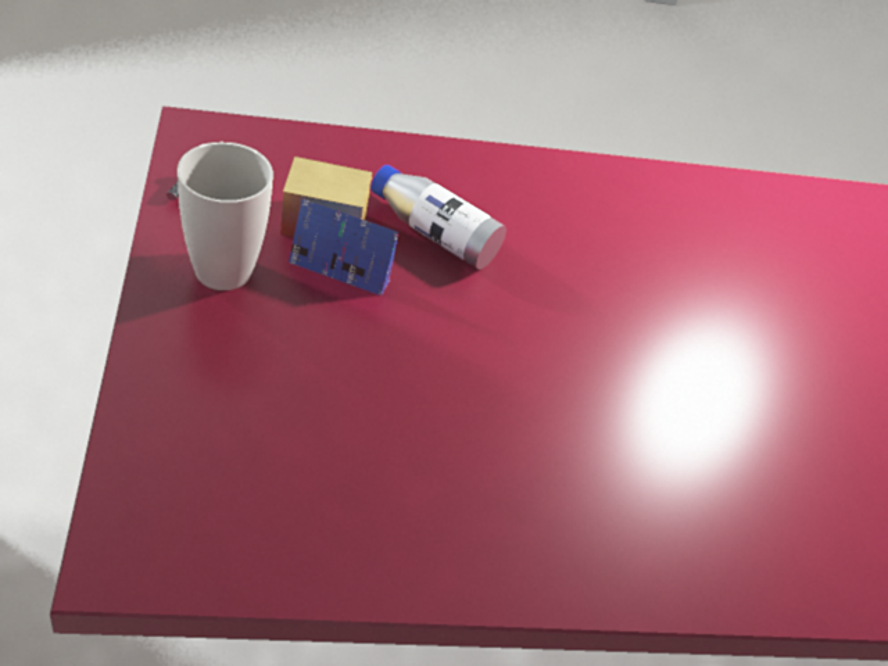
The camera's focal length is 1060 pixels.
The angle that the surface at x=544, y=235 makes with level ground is 0°.
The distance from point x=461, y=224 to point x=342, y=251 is 4.4 in.
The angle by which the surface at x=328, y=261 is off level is 72°.
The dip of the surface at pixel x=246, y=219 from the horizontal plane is 88°.
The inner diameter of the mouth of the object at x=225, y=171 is 2.8 in.
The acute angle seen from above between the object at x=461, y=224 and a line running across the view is 36°.
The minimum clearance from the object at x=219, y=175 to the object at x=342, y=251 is 1.3 in.
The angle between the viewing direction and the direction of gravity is 44°.
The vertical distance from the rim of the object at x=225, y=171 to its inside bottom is 4.2 in.
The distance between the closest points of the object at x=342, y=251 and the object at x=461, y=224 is 2.4 in.
